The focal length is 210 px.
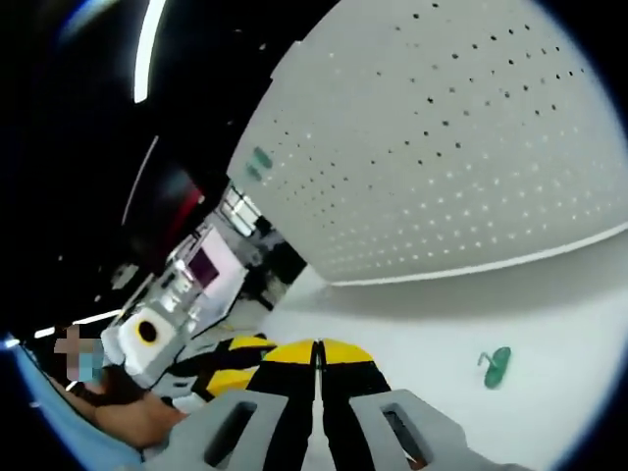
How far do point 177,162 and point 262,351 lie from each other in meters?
0.706

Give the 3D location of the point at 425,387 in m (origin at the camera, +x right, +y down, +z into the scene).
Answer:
(0.121, 0.163, 0.169)

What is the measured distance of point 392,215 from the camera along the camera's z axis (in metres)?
0.268

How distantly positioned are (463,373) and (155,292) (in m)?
6.025

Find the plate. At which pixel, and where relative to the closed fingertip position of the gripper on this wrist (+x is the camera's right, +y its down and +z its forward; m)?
(442, 147), offset (0.116, -0.153, 0.042)

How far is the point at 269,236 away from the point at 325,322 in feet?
8.806

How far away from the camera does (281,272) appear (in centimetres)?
297.6

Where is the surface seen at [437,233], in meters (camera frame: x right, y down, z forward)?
(0.158, -0.013, 0.244)

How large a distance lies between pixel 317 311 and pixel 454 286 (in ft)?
1.006

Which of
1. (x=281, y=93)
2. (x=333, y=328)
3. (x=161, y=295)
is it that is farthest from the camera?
(x=161, y=295)

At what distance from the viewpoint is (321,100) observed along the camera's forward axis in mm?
203

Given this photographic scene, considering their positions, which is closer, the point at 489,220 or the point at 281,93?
the point at 489,220

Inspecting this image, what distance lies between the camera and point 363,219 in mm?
305

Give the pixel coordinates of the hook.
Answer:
(493,363)

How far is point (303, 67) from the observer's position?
0.177 metres

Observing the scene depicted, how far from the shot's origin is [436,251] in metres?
0.264

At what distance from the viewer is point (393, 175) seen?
0.226 meters

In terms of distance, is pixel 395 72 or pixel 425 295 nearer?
pixel 395 72

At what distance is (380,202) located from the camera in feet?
0.874
